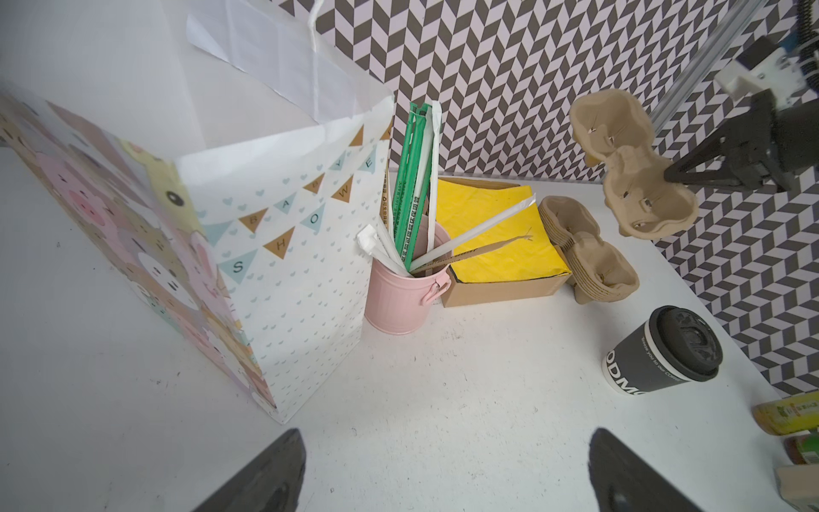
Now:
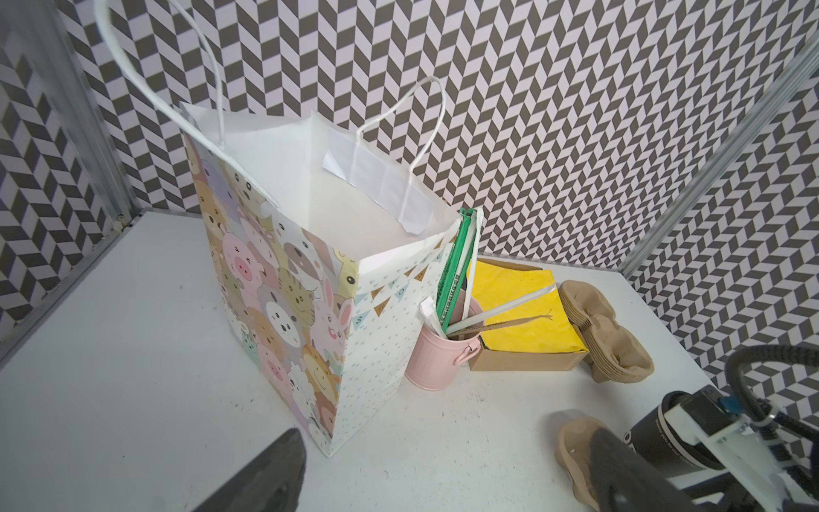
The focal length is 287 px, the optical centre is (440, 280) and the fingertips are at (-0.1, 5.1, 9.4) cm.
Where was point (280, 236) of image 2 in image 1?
[57, 136]
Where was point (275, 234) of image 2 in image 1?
[55, 136]
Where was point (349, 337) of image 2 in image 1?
[231, 294]
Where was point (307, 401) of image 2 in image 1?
[239, 370]
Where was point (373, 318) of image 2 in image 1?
[273, 262]
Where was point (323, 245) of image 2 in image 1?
[102, 135]
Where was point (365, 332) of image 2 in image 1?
[265, 283]
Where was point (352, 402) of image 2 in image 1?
[288, 368]
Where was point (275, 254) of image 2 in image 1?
[90, 175]
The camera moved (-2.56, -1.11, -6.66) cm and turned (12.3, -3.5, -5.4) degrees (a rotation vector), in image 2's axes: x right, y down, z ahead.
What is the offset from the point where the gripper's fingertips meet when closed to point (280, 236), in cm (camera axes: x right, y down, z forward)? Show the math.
Same point in image 1: (57, 136)
Lens distortion: small
With the camera's turn undone = (57, 136) rotated by (-12.3, 3.5, 5.4) degrees = (141, 185)
Disparity in x = 141 - 280 = -139 px
Pixels from centre = 141 - 440 = -299 px
Depth = (focal length * move right - pixels from centre * move ahead) / disparity = (287 * (-2.56) - (-299) * (-6.66)) / (-139) = (-734.72 - 1991.34) / (-139) = -2726.06 / (-139) = 19.6 cm
Right of the camera ≈ -11.1 cm
Down from the camera ≈ -2.8 cm
From the fingertips = (right, down, depth) - fingertips = (-11.1, -2.8, 19.6) - (-0.1, 5.1, 9.4) = (-11.0, -7.9, 10.2) cm
Is that point where the fingertips would close? no
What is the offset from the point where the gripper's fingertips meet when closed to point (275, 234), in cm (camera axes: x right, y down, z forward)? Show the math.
Same point in image 1: (55, 136)
Lens distortion: small
With the camera's turn undone = (55, 136) rotated by (-12.3, 3.5, 5.4) degrees = (139, 185)
Disparity in x = 139 - 275 = -136 px
Pixels from centre = 139 - 440 = -301 px
Depth = (focal length * move right - pixels from centre * move ahead) / disparity = (287 * (-2.56) - (-301) * (-6.66)) / (-136) = (-734.72 - 2004.66) / (-136) = -2739.38 / (-136) = 20.1 cm
Right of the camera ≈ -11.6 cm
Down from the camera ≈ -3.0 cm
From the fingertips = (right, down, depth) - fingertips = (-11.6, -3.0, 20.1) - (-0.1, 5.1, 9.4) = (-11.5, -8.1, 10.7) cm
Is that point where the fingertips would close? no
